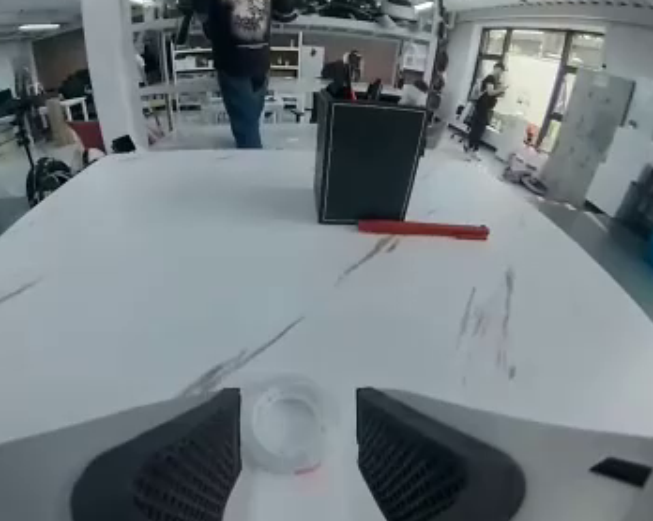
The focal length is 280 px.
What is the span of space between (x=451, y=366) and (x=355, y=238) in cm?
13.9

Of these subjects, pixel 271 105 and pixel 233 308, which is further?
pixel 271 105

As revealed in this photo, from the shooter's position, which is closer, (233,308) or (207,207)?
(233,308)

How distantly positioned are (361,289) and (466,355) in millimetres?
85

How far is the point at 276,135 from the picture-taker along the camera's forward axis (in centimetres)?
218.8

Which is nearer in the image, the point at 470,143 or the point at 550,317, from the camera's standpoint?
the point at 550,317

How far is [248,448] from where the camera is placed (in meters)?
0.115

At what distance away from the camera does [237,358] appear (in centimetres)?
15.2

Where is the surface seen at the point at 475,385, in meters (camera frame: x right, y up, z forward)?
(0.090, -0.074, 0.154)

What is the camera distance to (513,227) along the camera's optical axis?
0.319 m

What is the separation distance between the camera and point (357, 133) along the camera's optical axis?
22.5 cm

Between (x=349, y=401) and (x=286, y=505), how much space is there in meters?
0.059

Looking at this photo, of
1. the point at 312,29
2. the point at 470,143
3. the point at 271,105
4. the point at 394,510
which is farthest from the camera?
the point at 470,143

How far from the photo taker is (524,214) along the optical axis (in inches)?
14.02

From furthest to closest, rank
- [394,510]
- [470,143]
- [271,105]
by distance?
1. [470,143]
2. [271,105]
3. [394,510]

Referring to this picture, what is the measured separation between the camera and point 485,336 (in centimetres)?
18.4

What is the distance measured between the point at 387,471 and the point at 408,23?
2.241m

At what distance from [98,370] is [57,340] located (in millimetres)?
45

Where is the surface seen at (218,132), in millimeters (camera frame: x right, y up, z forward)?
(-932, 1136, 2244)

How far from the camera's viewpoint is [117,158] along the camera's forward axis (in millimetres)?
402

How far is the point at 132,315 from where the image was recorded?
163 millimetres

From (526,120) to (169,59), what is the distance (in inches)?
214.02

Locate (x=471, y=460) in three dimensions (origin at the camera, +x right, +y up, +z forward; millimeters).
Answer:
(35, -47, 56)
